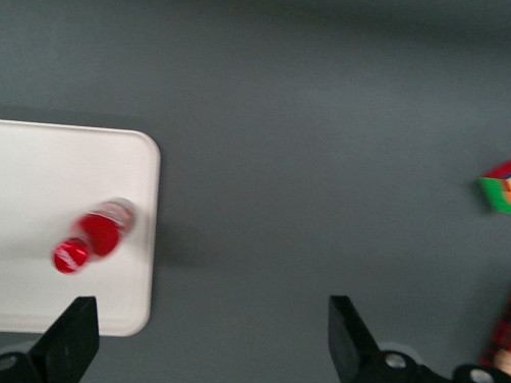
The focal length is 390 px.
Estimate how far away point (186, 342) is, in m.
0.529
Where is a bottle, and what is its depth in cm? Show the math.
Pixel: (99, 231)
Edge pixels: (80, 217), (107, 255)
Span in the image = √((107 - 80)² + (255 - 217)²) = 47 px
Physical span ≈ 4.8 cm
Depth = focal length · physical span / span in the image = 390 · 4.8 / 47 = 39.8 cm
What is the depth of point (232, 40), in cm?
51.1
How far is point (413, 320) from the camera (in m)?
0.557
